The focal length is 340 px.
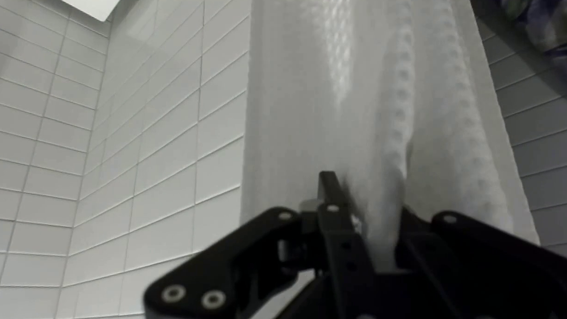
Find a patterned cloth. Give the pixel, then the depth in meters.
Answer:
(551, 27), 0.735 meters

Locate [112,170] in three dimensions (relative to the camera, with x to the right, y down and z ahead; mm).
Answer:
(-393, 25, 785)

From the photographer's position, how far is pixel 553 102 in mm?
695

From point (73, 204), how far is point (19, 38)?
0.497 metres

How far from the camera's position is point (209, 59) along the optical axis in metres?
0.608

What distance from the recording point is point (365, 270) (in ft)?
0.287

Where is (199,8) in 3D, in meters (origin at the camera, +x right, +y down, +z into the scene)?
(-0.173, -0.311, 0.701)

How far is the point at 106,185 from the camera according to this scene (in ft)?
2.581

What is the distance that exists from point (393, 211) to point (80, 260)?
0.841 meters

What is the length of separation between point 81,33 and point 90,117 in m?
0.300

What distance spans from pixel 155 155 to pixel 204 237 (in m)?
0.250

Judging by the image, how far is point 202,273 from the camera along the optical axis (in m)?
0.091

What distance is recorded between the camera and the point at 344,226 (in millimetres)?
116

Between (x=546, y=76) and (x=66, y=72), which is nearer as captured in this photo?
(x=546, y=76)

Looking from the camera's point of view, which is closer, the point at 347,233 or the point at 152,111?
the point at 347,233

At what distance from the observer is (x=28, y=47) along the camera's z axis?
96.4cm

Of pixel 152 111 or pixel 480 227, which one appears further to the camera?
pixel 152 111

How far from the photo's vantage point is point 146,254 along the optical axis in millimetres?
576
